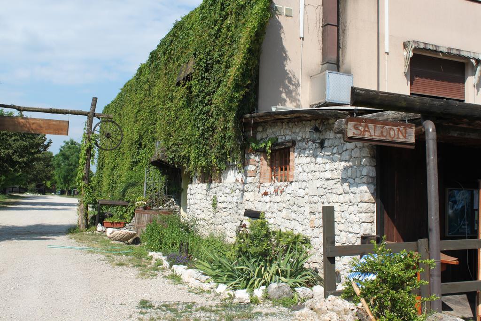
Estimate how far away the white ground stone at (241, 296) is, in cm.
726.2
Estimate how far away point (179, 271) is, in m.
9.44
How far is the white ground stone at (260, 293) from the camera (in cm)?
733.6
